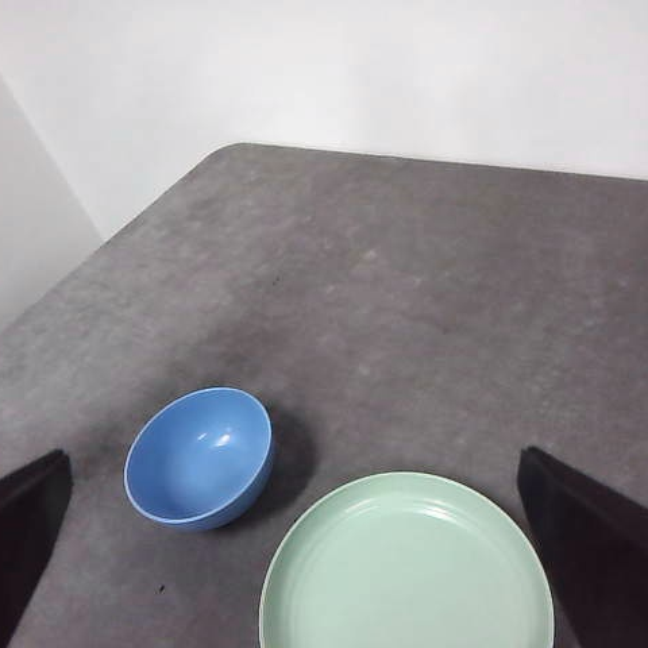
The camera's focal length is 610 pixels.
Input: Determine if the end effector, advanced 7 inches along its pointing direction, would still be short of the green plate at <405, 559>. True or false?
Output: True.
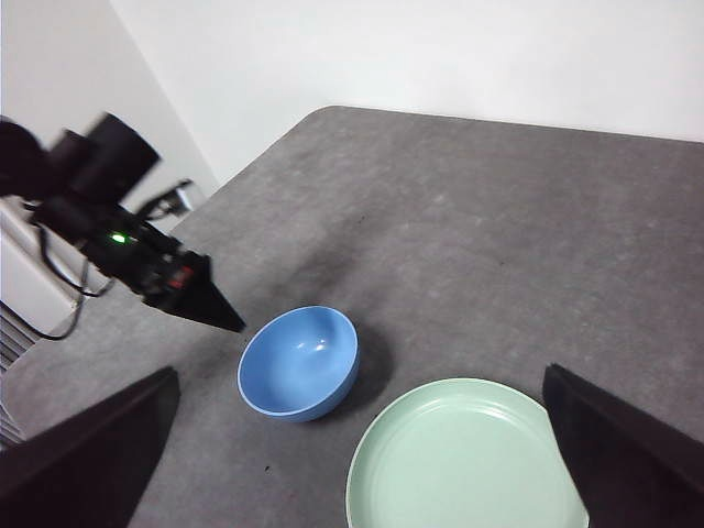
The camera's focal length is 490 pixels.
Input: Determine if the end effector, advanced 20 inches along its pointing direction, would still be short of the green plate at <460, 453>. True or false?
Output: False.
